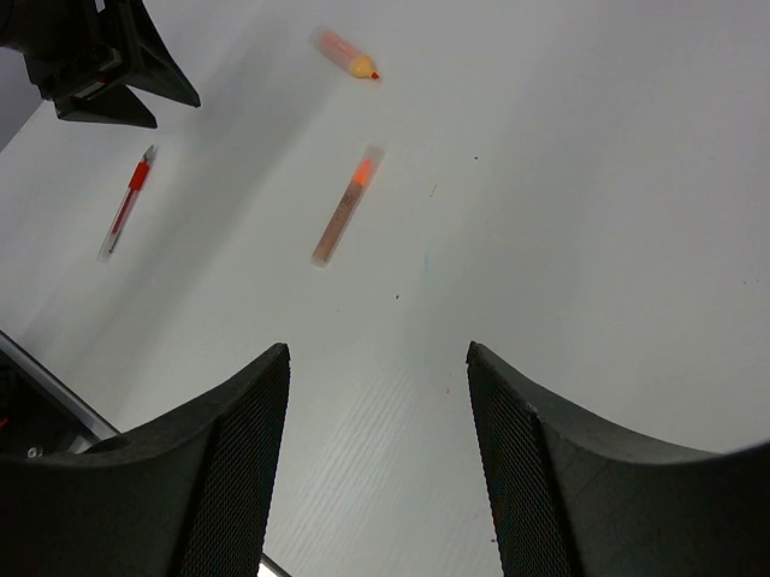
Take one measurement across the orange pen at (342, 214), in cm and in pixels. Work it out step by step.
True size ≈ 12.1 cm
Edges: (316, 265), (377, 148)
Size in the image = √((377 − 316)² + (265 − 148)²) = 132 px
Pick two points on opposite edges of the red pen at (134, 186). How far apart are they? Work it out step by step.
True size ≈ 13.4 cm
Edges: (101, 261), (153, 146)
Size in the image = √((153 − 101)² + (261 − 146)²) = 126 px
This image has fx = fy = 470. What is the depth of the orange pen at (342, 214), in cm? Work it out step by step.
Depth = focal length × true size / size in the image = 470 × 12.1 / 132 = 43.1 cm
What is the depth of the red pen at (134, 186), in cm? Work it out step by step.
Depth = focal length × true size / size in the image = 470 × 13.4 / 126 = 50.0 cm
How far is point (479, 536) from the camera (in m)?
0.296
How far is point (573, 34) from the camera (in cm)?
41.4
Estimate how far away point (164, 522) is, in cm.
6.5
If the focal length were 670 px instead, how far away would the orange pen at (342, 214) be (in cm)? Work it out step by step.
Depth = focal length × true size / size in the image = 670 × 12.1 / 132 = 61.4 cm
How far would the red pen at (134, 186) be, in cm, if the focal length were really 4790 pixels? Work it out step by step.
Depth = focal length × true size / size in the image = 4790 × 13.4 / 126 = 509.4 cm
